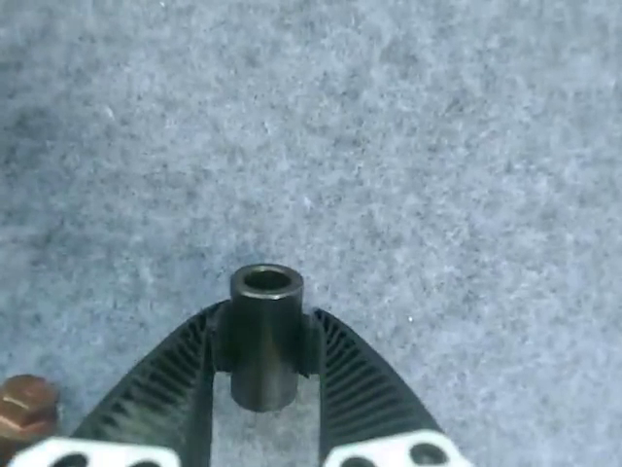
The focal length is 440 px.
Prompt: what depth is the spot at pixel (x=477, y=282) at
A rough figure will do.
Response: 13 centimeters.

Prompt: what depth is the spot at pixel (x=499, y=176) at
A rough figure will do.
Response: 13 centimeters.

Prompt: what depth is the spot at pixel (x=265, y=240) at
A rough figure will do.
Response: 13 centimeters.

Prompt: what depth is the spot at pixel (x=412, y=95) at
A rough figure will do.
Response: 13 centimeters.

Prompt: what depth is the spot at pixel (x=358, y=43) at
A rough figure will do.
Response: 13 centimeters.

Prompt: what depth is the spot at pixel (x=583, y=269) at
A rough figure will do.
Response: 13 centimeters.

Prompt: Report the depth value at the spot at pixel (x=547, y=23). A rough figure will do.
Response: 12 centimeters.

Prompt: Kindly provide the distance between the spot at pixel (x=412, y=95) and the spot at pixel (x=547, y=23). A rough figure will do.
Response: 4 centimeters.

